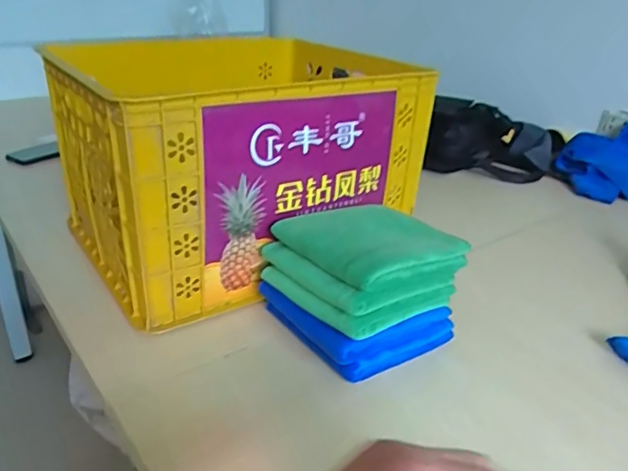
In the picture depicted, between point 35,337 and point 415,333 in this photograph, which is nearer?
point 415,333

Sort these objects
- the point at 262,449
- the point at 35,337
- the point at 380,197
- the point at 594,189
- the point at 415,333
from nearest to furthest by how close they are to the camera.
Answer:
1. the point at 262,449
2. the point at 415,333
3. the point at 380,197
4. the point at 594,189
5. the point at 35,337

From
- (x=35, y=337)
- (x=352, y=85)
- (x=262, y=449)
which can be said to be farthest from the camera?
(x=35, y=337)

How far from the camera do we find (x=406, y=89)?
0.75 metres

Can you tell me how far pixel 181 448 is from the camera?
54.4cm

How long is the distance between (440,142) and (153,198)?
997mm

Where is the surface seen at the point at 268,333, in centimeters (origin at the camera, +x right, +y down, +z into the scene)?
(-5.8, 12.3, 65.8)

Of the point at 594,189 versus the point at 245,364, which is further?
the point at 594,189

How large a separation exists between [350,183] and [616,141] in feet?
2.94

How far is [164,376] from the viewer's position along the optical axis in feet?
2.04

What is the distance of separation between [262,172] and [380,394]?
0.29 m

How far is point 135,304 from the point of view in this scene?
0.65 m

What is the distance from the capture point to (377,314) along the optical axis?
556mm

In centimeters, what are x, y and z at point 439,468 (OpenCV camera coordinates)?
(6.5, 12.1, 27.6)

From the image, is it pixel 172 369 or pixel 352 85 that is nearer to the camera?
pixel 172 369

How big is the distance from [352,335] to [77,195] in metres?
0.52

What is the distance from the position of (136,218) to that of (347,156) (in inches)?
11.44

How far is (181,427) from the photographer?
567 millimetres

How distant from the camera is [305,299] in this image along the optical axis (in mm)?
590

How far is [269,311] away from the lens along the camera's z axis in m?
0.69

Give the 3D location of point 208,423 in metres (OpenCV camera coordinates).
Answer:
(-0.114, 0.204, 0.567)

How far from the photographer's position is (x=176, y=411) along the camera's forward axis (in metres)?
0.60

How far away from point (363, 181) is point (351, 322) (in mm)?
265
